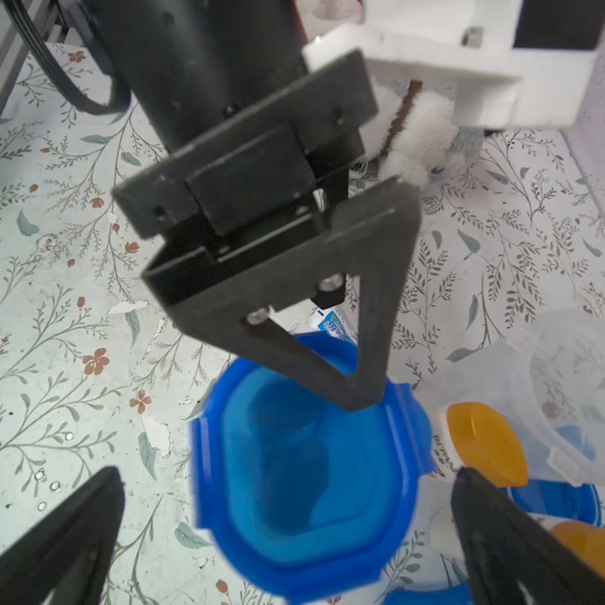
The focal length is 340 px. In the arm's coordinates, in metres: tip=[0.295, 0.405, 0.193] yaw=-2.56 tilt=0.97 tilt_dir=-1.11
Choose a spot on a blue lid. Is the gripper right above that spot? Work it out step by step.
Blue lid: pixel (306, 502)
Going straight down, the gripper lands at: (272, 489)
Error right in the picture ≈ 0.014 m
Error up in the picture ≈ -0.004 m
Picture right, in the arm's axes = (cos(yaw), sin(yaw)) = (cos(-2.56), sin(-2.56)) = (-0.836, -0.549)
Picture up, in the arm's axes = (-sin(yaw), cos(yaw)) = (0.549, -0.836)
Move = error right × picture right + error up × picture up = 0.014 × (-0.836, -0.549) + (-0.004) × (0.549, -0.836) = (-0.014, -0.004) m
Target = tip + move = (0.295, 0.405) + (-0.014, -0.004) = (0.281, 0.401) m
Distance to move = √((-0.014)² + (-0.004)²) = 0.015 m
Lined up (within 0.02 m)? 0.015 < 0.02, so yes
